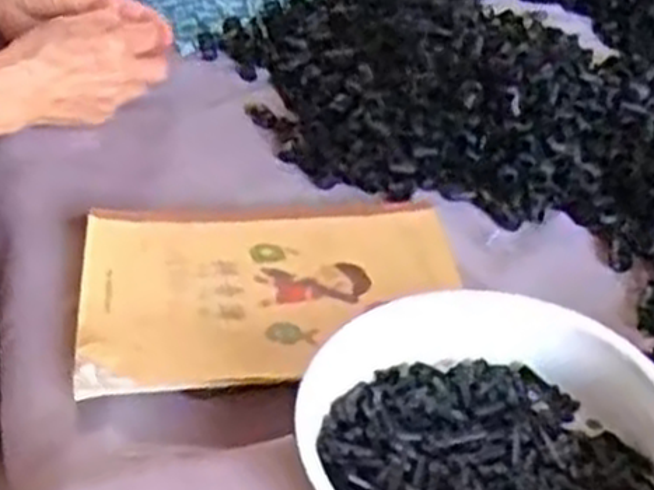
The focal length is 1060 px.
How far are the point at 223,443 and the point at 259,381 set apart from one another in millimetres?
42

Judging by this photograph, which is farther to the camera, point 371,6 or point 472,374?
point 371,6

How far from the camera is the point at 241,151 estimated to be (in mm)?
697

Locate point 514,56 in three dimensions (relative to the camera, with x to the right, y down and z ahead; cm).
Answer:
(12.5, -12.5, 70.5)

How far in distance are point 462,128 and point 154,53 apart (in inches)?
8.85

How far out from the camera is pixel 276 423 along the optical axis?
50.5 centimetres

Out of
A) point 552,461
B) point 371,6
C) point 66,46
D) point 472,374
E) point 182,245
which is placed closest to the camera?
point 552,461

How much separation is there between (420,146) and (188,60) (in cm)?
20.4

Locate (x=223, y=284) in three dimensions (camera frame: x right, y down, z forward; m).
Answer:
(-0.057, 0.022, 0.583)

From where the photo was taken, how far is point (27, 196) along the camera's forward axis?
0.643 metres

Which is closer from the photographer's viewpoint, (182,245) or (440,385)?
(440,385)

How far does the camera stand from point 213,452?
492 millimetres

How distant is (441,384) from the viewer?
1.674 ft

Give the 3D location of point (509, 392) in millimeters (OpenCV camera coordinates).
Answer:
(86, 69, 506)

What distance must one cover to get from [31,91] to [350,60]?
22.1 cm

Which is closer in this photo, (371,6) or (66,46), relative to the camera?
(66,46)

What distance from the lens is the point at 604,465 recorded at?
47.2 cm

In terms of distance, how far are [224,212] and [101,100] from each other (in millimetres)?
136

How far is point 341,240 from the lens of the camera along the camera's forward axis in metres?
0.621

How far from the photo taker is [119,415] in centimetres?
51.1

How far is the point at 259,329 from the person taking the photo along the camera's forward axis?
0.554 m

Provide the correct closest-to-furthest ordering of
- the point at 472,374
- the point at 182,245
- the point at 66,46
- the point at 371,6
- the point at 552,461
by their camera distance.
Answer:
the point at 552,461
the point at 472,374
the point at 182,245
the point at 66,46
the point at 371,6

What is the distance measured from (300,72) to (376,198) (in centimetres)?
13.4
